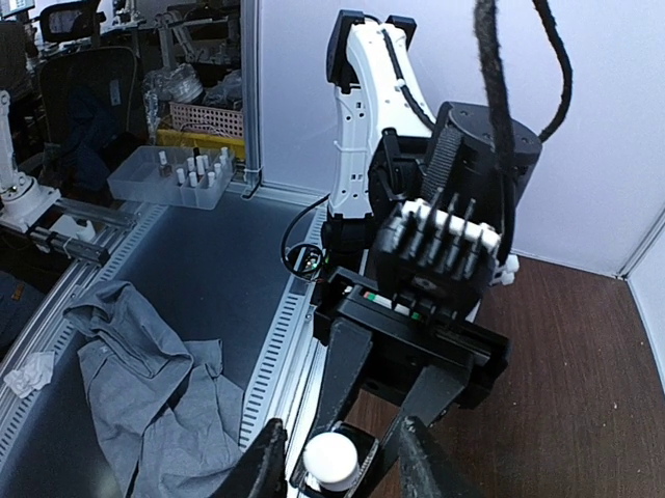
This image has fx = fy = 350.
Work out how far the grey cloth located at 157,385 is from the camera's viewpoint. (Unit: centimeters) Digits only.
41.7

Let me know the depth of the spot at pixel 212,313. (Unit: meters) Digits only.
0.559

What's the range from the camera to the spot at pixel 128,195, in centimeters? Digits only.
74.2

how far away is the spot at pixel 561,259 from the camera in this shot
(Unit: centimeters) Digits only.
78.5

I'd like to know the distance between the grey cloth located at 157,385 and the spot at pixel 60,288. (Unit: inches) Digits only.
13.7

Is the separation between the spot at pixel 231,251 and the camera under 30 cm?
No.

